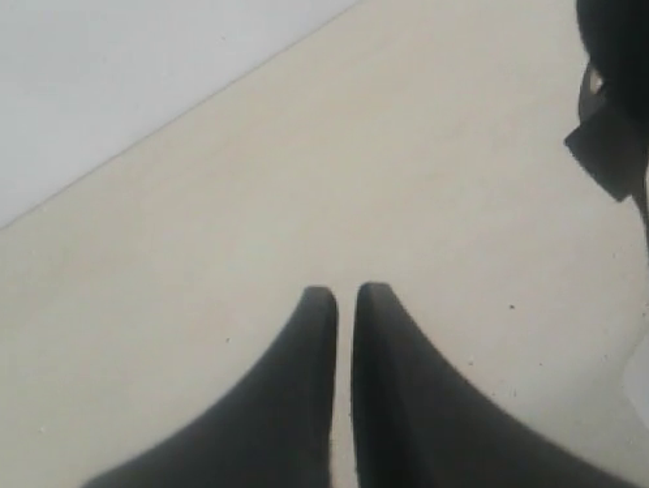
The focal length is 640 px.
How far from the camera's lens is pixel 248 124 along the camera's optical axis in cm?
56.4

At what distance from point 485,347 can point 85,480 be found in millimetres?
302

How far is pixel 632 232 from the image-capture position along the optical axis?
0.412m

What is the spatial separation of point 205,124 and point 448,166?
0.234m

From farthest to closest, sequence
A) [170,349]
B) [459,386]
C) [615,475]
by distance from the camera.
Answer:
[170,349] → [615,475] → [459,386]

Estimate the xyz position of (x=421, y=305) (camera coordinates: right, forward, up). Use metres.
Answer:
(0.067, 0.444, -0.042)

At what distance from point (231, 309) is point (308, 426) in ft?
1.423

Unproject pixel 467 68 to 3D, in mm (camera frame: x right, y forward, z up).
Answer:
(115, 504, 141)

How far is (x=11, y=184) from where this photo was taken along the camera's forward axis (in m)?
0.581

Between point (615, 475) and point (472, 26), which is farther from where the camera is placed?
point (472, 26)

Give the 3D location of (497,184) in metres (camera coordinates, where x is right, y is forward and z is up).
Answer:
(0.125, 0.457, 0.043)

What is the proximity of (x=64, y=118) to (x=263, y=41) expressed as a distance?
18.0cm

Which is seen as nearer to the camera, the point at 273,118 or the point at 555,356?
the point at 555,356

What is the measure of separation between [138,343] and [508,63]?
1.193ft

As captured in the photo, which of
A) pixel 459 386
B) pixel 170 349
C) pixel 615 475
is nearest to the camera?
pixel 459 386

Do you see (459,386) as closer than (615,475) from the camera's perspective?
Yes

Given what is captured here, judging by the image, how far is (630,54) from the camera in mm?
108

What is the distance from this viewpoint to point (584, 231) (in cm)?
42.3

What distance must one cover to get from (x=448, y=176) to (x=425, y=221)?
3.9cm

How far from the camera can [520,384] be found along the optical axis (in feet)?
1.323

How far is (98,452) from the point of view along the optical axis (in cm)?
49.4

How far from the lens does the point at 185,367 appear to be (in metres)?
0.494

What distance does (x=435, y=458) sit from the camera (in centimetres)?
6.3
